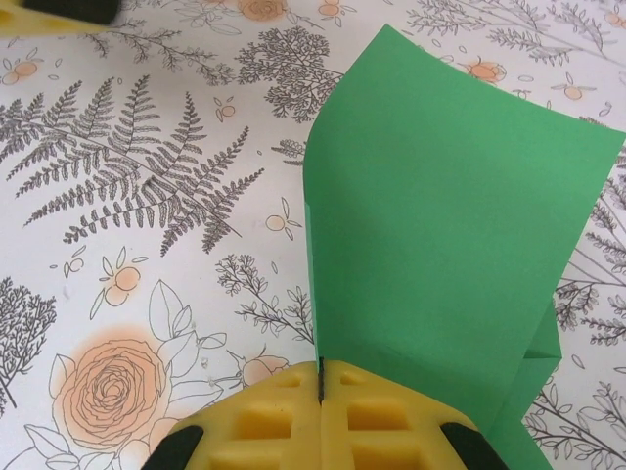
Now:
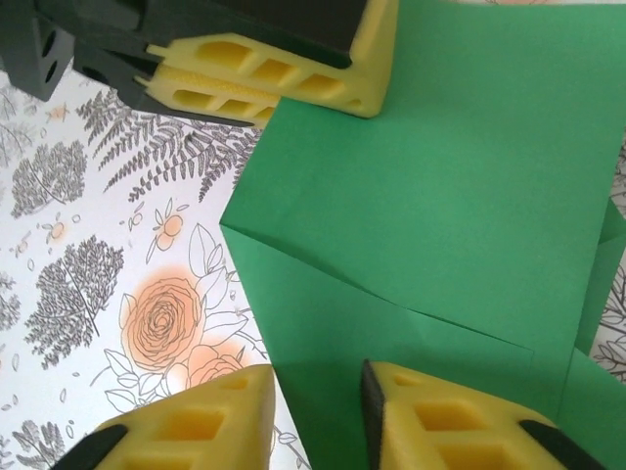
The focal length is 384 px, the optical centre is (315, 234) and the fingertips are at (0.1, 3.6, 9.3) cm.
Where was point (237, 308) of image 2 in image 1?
[210, 378]
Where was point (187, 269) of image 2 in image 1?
[146, 331]
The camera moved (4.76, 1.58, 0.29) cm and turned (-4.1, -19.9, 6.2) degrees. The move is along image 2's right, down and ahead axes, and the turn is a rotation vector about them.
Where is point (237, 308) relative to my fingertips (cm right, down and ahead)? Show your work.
Same point in image 1: (210, 378)
Lens distortion: small
Corrected for the turn = (210, 378) rotated by (4.1, 19.9, -6.2) degrees = (360, 347)
Parallax in x = 360 - 237 = 123 px
Pixels from centre = 360 - 315 = 45 px
Depth = (focal length * move right - pixels from centre * move ahead) / parallax = (384 * 4.76 - 45 * 0.29) / 123 = (1827.84 - 13.05) / 123 = 1814.79 / 123 = 14.8 cm
Right of the camera = (x - centre x) * depth / focal length = (237 - 315) * 14.8 / 384 = -3.0 cm
Down from the camera = (y - centre y) * depth / focal length = (308 - 234) * 14.8 / 384 = 2.9 cm
Offset = (right, down, depth) - fingertips = (-3.0, 2.9, 14.8) - (0.1, 3.6, 9.3) = (-3.1, -0.7, 5.5) cm
Between the fingers? no
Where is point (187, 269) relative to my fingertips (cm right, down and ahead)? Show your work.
Same point in image 1: (146, 331)
Lens distortion: small
Corrected for the turn = (146, 331) rotated by (4.1, 19.9, -6.2) degrees = (299, 305)
Parallax in x = 299 - 187 = 112 px
Pixels from centre = 299 - 315 = -16 px
Depth = (focal length * move right - pixels from centre * move ahead) / parallax = (384 * 4.76 - (-16) * 0.29) / 112 = (1827.84 - (-4.64)) / 112 = 1832.48 / 112 = 16.4 cm
Right of the camera = (x - centre x) * depth / focal length = (187 - 315) * 16.4 / 384 = -5.5 cm
Down from the camera = (y - centre y) * depth / focal length = (269 - 234) * 16.4 / 384 = 1.5 cm
Offset = (right, down, depth) - fingertips = (-5.5, 1.5, 16.4) - (0.1, 3.6, 9.3) = (-5.6, -2.1, 7.1) cm
Between the fingers? no
